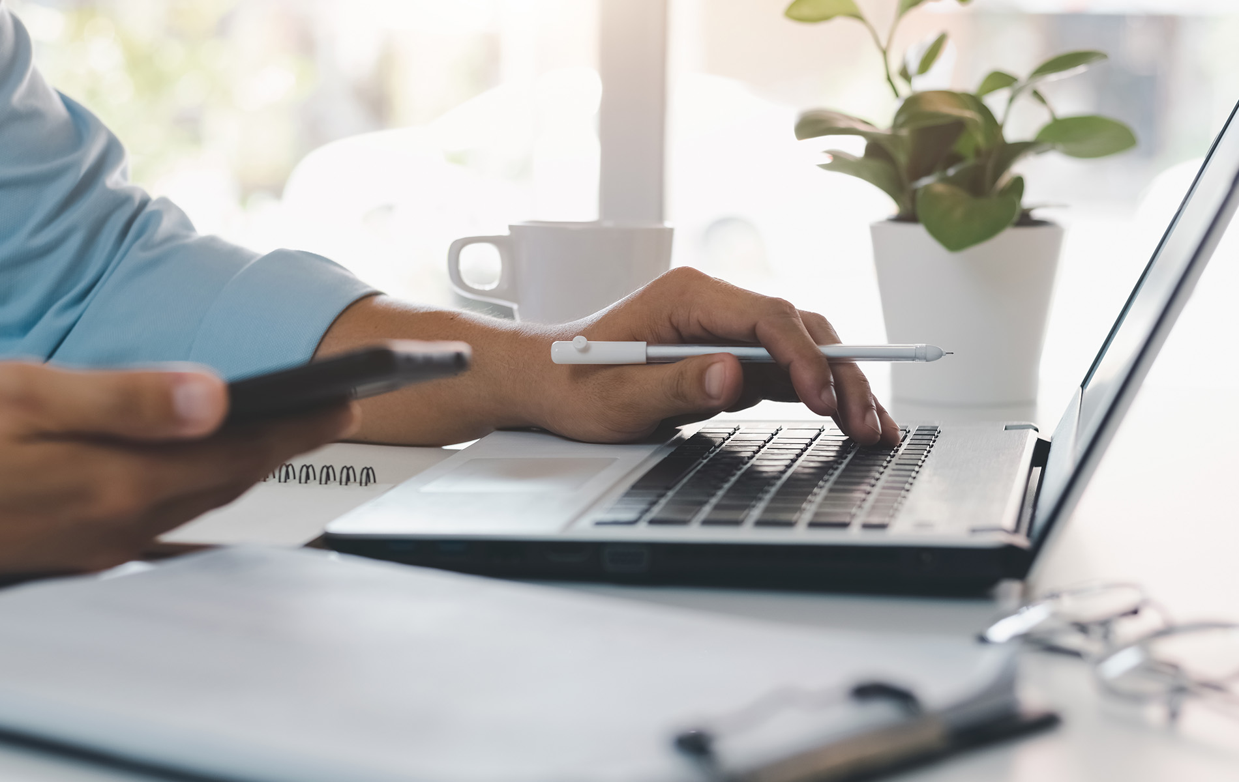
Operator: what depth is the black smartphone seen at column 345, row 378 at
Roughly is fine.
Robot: 19 in
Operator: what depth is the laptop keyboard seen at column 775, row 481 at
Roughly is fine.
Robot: 25 in
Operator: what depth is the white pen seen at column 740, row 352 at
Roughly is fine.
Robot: 28 in
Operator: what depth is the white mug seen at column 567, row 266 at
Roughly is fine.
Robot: 36 in
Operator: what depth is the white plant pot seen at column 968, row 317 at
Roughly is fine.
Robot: 36 in
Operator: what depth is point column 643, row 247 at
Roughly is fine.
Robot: 36 in
